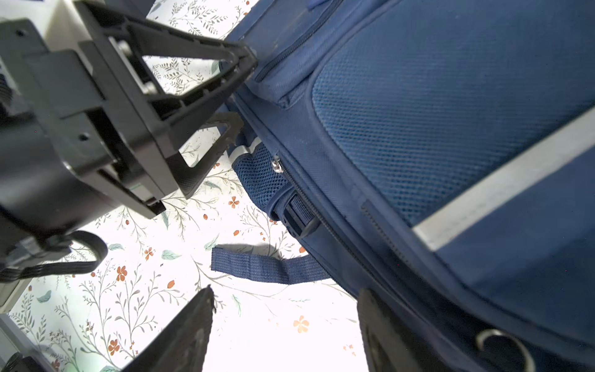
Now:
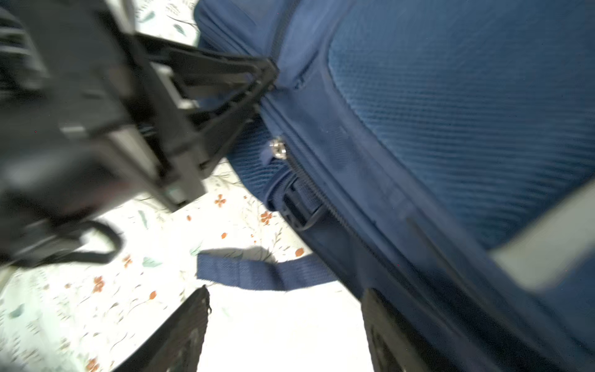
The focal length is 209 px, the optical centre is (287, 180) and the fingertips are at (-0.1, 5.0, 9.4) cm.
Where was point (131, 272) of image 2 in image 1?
[152, 263]
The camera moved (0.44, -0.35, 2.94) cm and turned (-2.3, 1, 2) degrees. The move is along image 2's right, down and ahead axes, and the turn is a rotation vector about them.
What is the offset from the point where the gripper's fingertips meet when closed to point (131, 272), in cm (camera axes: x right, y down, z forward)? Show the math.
Same point in image 1: (152, 263)
Lens distortion: small
Without the rotation = (152, 263) rotated by (2.3, -1, -2) degrees = (152, 259)
Disparity in x = 152 - 131 = 21 px
Pixels from centre = 152 - 287 = -135 px
Depth = (focal length * move right - pixels from centre * move ahead) / disparity = (209 * 0.44 - (-135) * 2.94) / 21 = (91.96 - (-396.9)) / 21 = 488.86 / 21 = 23.3 cm
Right of the camera: about -17.3 cm
Down from the camera: about 9.6 cm
Offset = (right, down, depth) - fingertips = (-17.3, 9.6, 23.3) - (-0.1, 5.0, 9.4) = (-17.2, 4.6, 13.9) cm
Between the fingers? no
